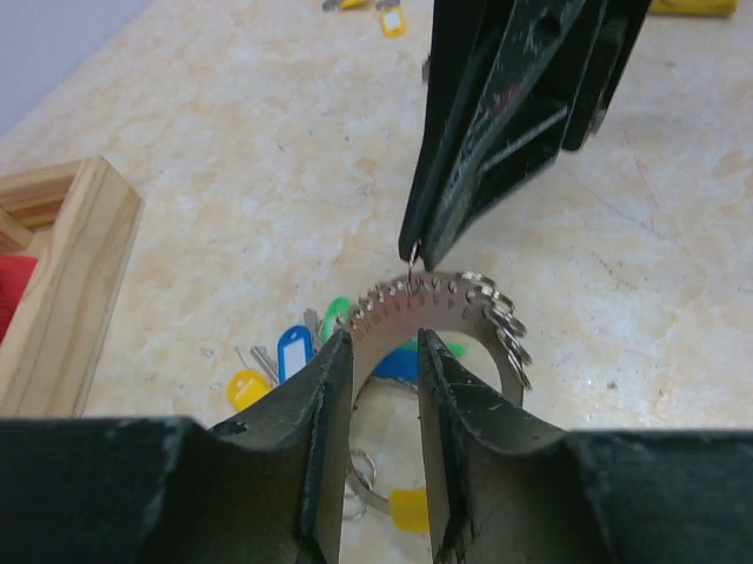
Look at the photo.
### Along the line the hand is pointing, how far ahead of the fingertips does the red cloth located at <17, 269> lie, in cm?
13.3

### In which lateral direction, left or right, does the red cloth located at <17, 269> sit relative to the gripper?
left

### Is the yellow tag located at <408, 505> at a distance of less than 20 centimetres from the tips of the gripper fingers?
yes

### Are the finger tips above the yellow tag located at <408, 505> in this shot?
yes

